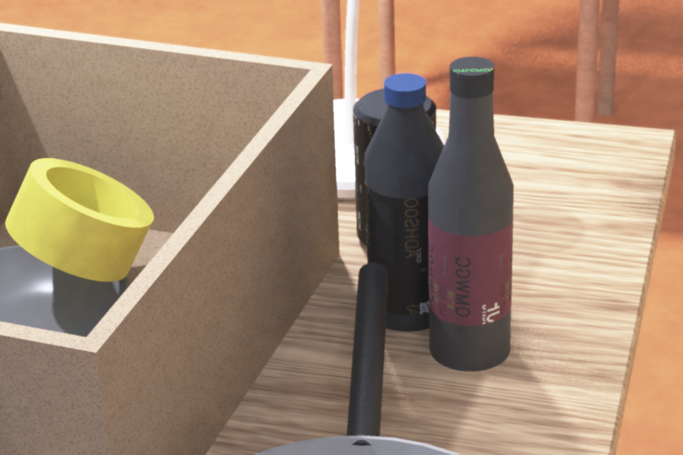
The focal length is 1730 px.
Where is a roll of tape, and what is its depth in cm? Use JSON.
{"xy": [75, 225], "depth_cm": 126.2}
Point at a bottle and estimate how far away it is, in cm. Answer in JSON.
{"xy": [402, 199], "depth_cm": 124.6}
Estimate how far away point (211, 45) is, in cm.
324.8
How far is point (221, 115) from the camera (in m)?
1.36
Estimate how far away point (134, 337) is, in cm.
104.3
